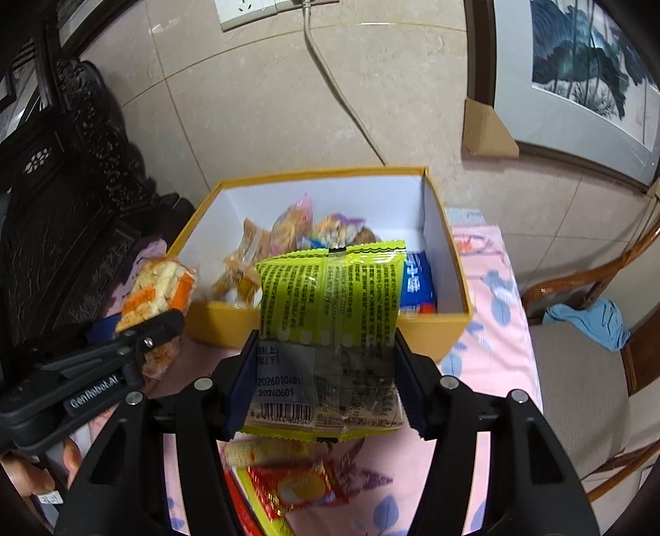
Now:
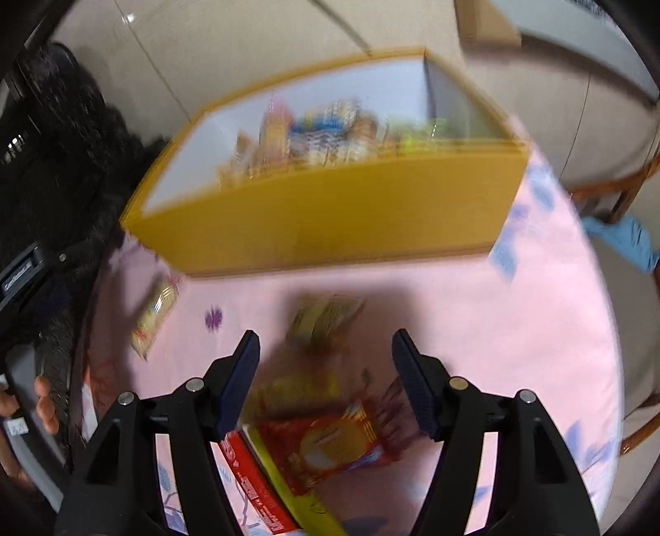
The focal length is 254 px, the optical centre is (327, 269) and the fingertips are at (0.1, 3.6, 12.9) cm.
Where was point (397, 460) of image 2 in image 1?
[347, 502]
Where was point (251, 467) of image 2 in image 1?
[238, 498]
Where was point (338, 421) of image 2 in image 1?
[306, 473]
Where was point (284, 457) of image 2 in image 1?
[265, 492]
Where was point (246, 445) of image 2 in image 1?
[235, 483]
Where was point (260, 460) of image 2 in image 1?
[244, 495]
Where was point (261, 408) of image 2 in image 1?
[251, 459]
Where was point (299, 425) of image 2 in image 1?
[279, 472]
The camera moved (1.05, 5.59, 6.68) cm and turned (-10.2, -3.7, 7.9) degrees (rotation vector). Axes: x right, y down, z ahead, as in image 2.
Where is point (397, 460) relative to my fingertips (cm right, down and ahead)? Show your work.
Same point in image 1: (347, 502)
Lens distortion: too large to triangulate
Depth ≈ 13.8 cm
Right of the camera ≈ 5.0 cm
Down from the camera ≈ 13.5 cm
Offset = (right, down, depth) - fingertips = (5.0, 13.5, 13.8) - (0.1, 3.6, 12.9) = (4.9, 9.9, 0.9) cm
Is that point where the fingertips would close? no
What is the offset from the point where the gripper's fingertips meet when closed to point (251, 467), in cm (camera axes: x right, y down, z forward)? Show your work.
Same point in image 1: (238, 498)
Lens distortion: too large to triangulate
Depth ≈ 14.6 cm
Right of the camera ≈ -5.9 cm
Down from the camera ≈ 15.3 cm
Offset = (right, down, depth) - fingertips = (-5.9, 15.3, 14.6) - (0.1, 3.6, 12.9) = (-6.0, 11.7, 1.7) cm
Is that point where the fingertips would close? no
